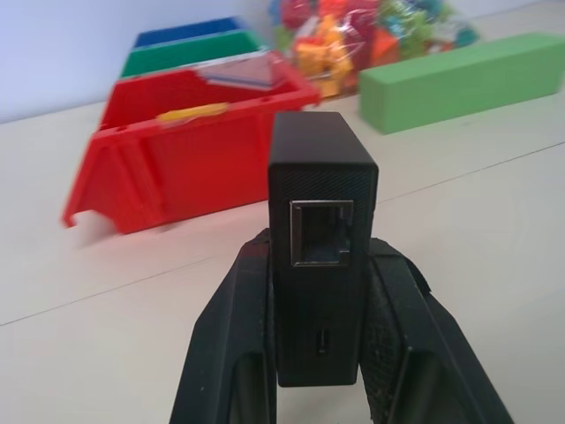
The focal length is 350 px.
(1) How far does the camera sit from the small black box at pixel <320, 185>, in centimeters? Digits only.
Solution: 7
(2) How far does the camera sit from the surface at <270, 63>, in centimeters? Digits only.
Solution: 32
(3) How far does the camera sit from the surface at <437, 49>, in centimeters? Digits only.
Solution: 42
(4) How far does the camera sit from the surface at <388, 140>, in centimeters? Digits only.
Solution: 35
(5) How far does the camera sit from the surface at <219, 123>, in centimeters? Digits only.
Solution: 24
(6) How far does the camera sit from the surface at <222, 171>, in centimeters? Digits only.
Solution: 26
